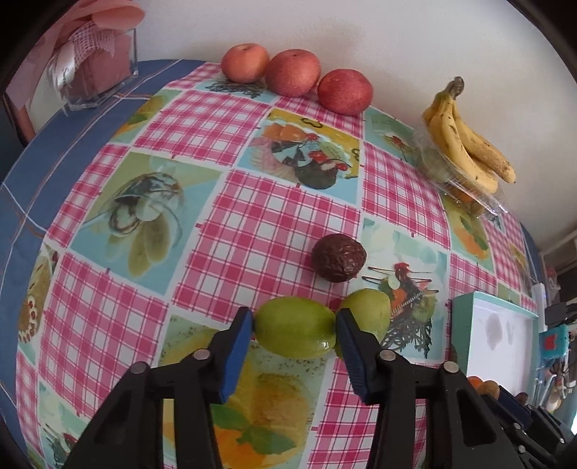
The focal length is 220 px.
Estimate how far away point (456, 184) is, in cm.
22.2
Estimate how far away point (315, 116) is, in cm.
24.8
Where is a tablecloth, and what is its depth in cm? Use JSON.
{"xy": [252, 224], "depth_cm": 17.0}
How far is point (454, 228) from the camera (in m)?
0.228
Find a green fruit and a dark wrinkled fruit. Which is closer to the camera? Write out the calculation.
Green fruit: at (295, 327), depth ≈ 11.8 cm
Dark wrinkled fruit: at (339, 256), depth ≈ 14.9 cm
Comparison: 11.8 < 14.9
Answer: green fruit
